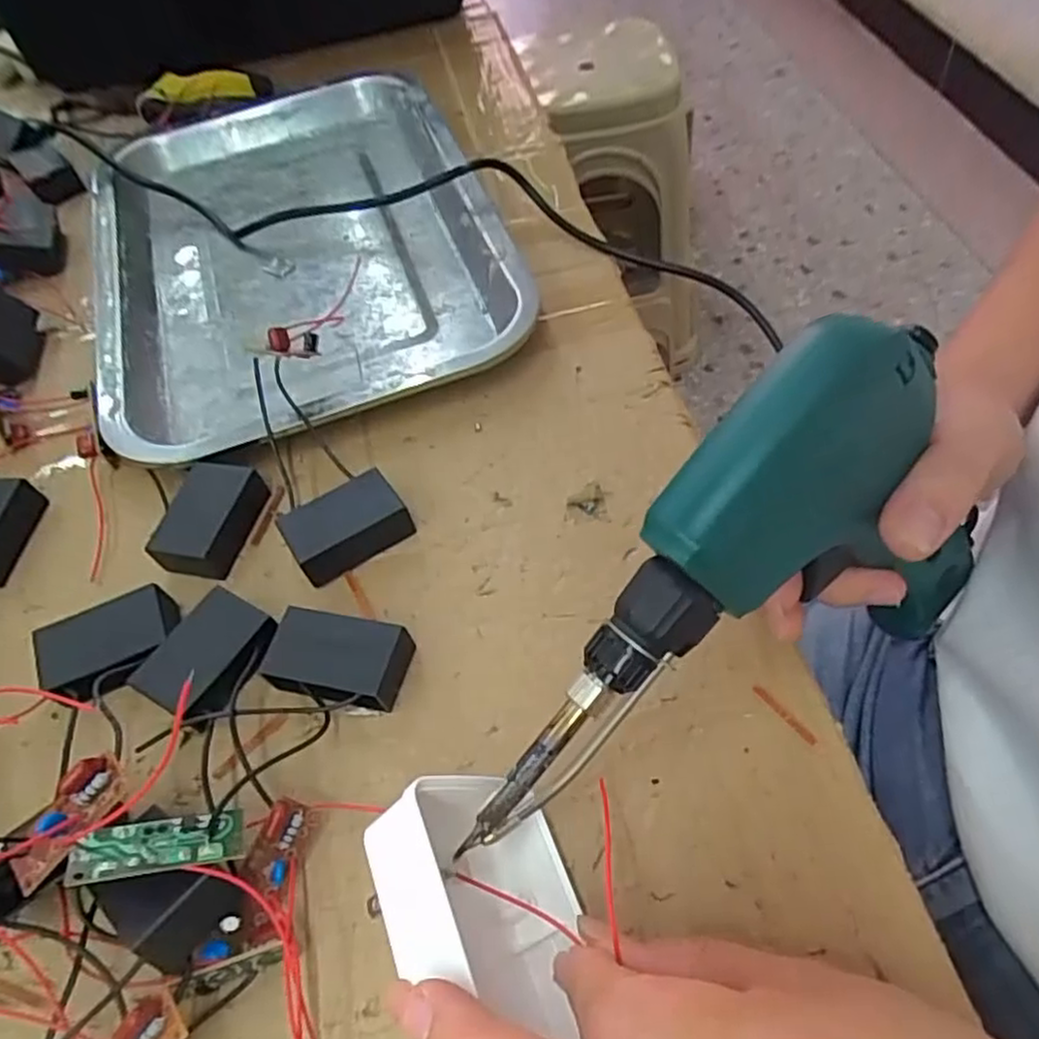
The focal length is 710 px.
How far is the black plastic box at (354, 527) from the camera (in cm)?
29.3
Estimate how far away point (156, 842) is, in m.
0.203
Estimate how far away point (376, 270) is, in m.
0.380
